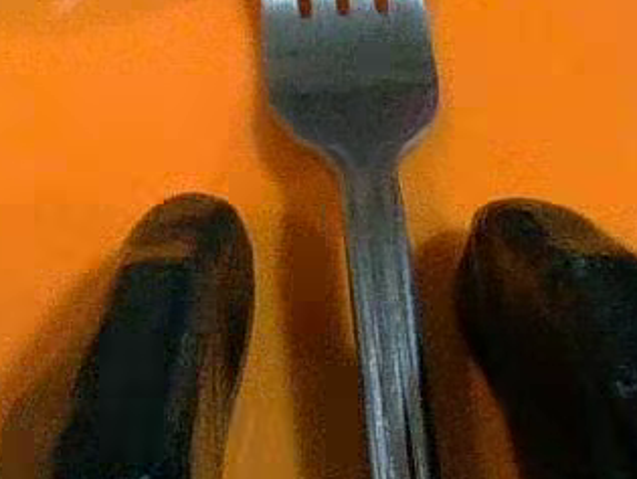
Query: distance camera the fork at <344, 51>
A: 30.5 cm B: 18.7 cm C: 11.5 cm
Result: C
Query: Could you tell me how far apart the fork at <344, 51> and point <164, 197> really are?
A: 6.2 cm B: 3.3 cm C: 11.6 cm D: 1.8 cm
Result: B
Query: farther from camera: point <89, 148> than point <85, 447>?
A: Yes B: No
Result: A
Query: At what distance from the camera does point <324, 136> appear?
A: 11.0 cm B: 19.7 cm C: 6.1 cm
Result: A
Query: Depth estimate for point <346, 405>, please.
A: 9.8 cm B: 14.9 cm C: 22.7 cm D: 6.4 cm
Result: A
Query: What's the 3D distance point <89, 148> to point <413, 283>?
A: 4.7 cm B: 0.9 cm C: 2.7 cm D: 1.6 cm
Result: A
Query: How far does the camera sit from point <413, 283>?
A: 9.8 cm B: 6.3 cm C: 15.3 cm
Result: A
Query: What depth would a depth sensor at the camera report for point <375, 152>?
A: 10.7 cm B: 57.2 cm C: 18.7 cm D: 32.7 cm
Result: A
